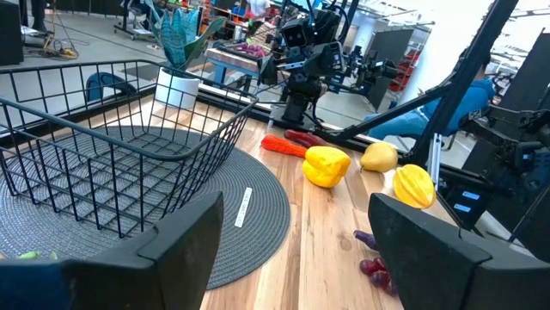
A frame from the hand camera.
With respect to the small white label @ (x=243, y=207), the fingertips show up on the right side of the frame.
The correct sideways move for the gripper to line up with the pepper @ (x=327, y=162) is to the right.
